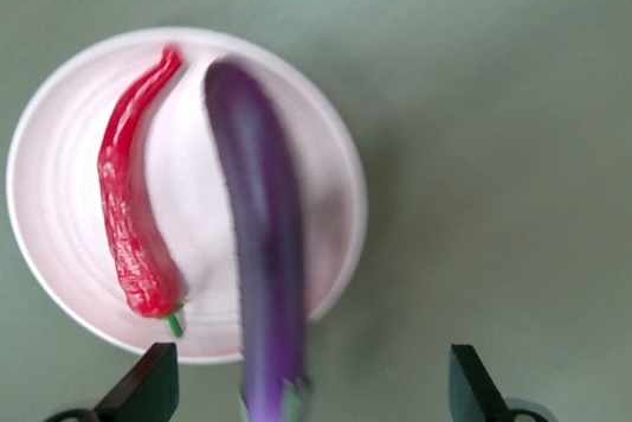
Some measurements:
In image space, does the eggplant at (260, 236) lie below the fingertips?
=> No.
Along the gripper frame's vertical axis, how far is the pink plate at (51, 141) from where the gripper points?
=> 3.0in up.
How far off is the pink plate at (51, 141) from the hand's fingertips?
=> 8.0in.
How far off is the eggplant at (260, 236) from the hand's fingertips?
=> 3.5in.
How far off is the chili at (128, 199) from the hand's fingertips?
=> 6.1in.
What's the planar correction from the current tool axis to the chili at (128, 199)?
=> 4.4in left / 1.7in up.
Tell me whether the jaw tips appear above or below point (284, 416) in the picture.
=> Above.
